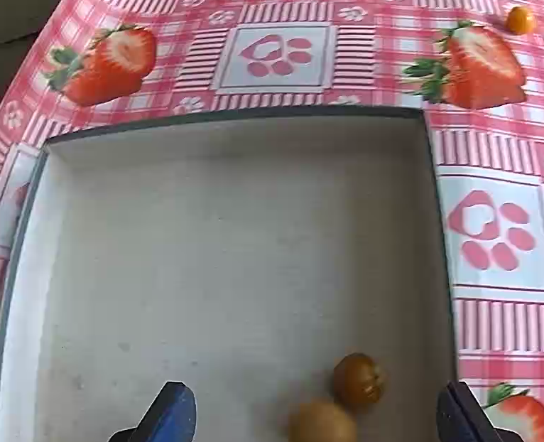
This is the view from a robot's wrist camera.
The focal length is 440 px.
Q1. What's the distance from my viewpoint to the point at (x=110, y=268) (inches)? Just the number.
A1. 8.8

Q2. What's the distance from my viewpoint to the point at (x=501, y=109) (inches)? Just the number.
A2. 9.2

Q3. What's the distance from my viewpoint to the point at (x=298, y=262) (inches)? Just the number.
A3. 8.2

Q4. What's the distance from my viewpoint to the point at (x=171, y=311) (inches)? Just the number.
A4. 8.1

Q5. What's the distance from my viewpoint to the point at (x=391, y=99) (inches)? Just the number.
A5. 9.8

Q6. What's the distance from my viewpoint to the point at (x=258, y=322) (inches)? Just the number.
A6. 7.8

